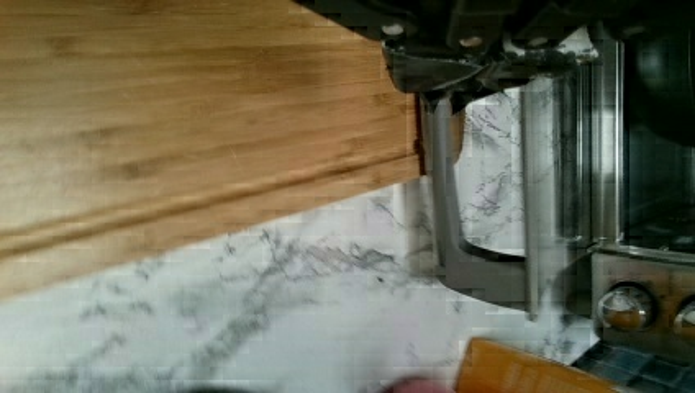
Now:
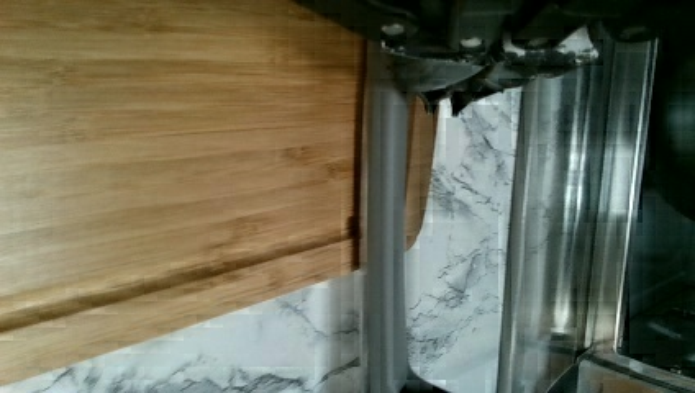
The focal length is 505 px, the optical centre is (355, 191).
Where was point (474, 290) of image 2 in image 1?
[504, 203]
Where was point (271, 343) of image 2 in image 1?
[371, 228]
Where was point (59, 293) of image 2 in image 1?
[269, 178]
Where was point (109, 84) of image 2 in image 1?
[284, 59]
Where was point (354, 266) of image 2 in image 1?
[422, 172]
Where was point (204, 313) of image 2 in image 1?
[338, 196]
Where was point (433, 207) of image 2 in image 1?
[468, 139]
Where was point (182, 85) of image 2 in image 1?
[318, 58]
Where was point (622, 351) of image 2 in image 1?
[623, 243]
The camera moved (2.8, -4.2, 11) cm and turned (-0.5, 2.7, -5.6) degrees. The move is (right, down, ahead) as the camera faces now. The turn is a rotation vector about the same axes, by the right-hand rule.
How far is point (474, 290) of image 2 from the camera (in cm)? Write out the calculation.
Match in image 1: (504, 203)
Lens distortion: small
Corrected for the turn = (504, 203) rotated by (0.5, -2.7, 5.6) degrees = (477, 212)
Shift in y = 212 - 290 = -78 px
Pixels from centre = 212 - 191 = 21 px
Depth = (focal length * move down - pixels from centre * move ahead) / shift = (505 * (-4.2) - 21 * 11) / (-78) = (-2121 - 231) / (-78) = -2352 / (-78) = 30.2 cm
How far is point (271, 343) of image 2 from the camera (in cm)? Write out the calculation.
Match in image 1: (371, 228)
Lens distortion: small
Corrected for the turn = (371, 228) rotated by (0.5, -2.7, 5.6) degrees = (344, 224)
Shift in y = 224 - 343 = -119 px
Pixels from centre = 224 - 191 = 33 px
Depth = (focal length * move down - pixels from centre * move ahead) / shift = (505 * (-4.2) - 33 * 11) / (-119) = (-2121 - 363) / (-119) = -2484 / (-119) = 20.9 cm
